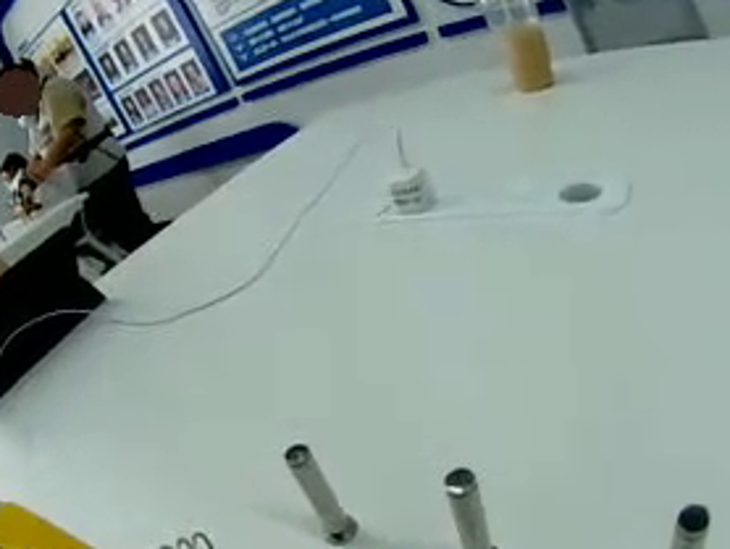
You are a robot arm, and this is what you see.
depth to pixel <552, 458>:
245 millimetres
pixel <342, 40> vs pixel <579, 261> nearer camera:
pixel <579, 261>
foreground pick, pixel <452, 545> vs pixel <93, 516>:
pixel <452, 545>
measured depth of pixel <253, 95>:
2871 millimetres
